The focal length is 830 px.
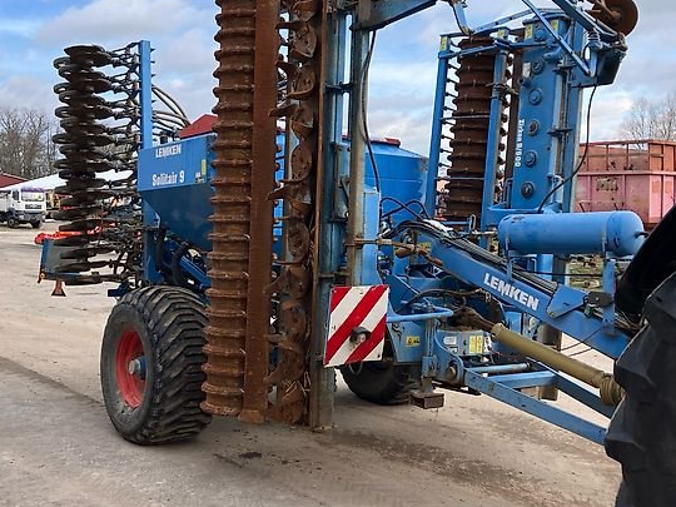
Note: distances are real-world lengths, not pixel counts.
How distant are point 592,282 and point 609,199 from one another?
13.2 m

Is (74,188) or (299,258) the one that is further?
(74,188)

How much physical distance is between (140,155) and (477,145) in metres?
2.69

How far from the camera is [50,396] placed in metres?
6.58

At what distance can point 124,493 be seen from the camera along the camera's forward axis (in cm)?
449

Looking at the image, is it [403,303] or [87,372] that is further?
[87,372]

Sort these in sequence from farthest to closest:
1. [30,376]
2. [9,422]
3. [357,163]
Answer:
[30,376] → [9,422] → [357,163]

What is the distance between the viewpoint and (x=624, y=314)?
12.1 feet

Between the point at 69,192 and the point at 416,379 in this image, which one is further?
the point at 69,192

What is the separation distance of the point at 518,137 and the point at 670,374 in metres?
4.46

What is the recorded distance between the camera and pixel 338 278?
4417 millimetres

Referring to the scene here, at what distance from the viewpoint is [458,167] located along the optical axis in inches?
268

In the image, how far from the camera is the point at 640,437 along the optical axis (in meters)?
2.24

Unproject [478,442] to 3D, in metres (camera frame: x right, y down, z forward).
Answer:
(0.93, 1.25, 5.59)

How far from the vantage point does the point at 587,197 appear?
17001 mm

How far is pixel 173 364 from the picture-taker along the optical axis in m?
5.01

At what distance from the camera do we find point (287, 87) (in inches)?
180

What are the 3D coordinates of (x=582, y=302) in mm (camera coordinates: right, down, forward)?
(1126, 223, 3854)

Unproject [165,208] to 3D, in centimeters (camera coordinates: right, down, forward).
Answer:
(-124, -33, 598)

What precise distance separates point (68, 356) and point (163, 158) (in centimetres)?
328

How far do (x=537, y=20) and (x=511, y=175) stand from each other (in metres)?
1.24

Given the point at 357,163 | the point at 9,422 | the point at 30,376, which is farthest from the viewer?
the point at 30,376

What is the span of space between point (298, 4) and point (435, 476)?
2774mm
